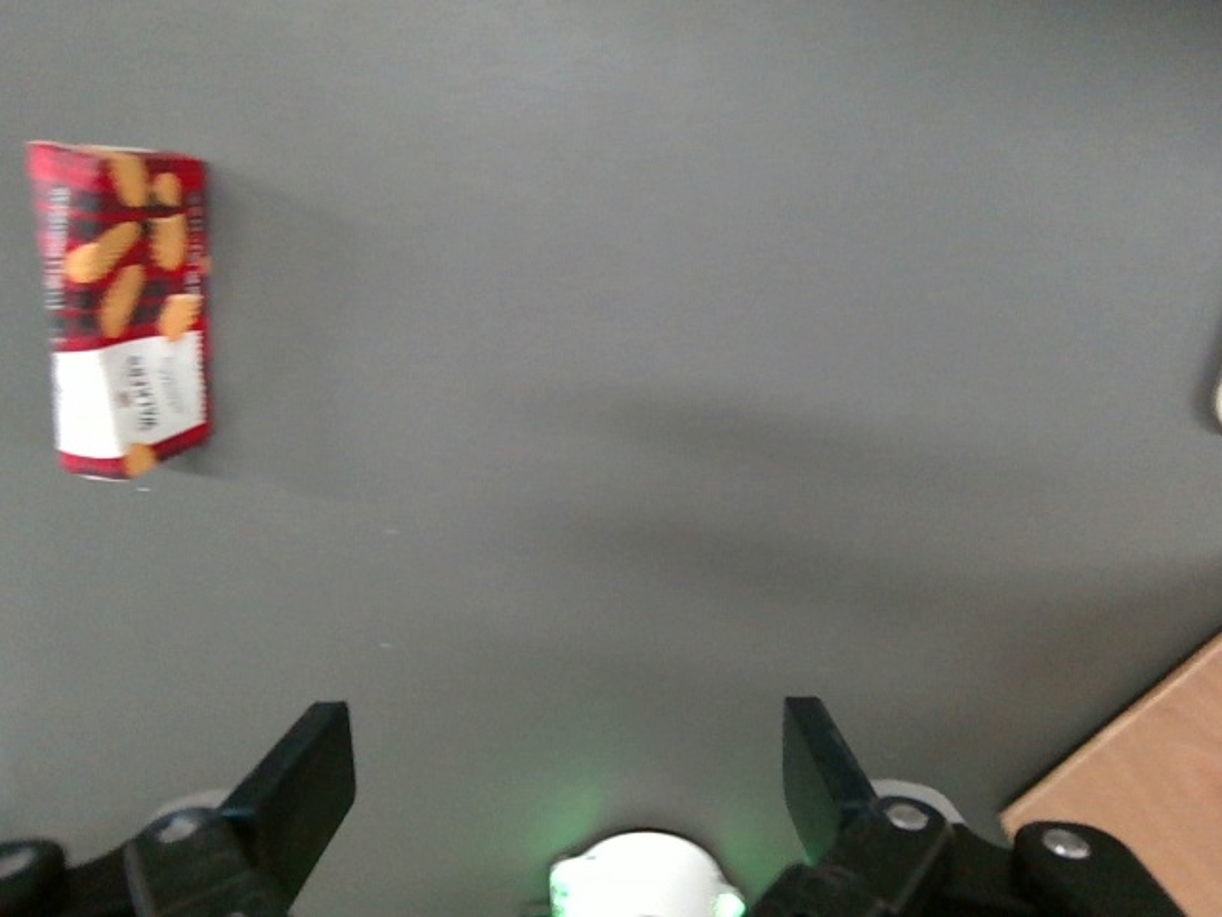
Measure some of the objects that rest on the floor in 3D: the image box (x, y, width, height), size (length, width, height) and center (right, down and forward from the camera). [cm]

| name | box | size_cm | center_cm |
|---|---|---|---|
| red snack box | [29, 141, 183, 339] | [20.9, 4.8, 10.9] | [-32.7, -10.2, 51.3] |

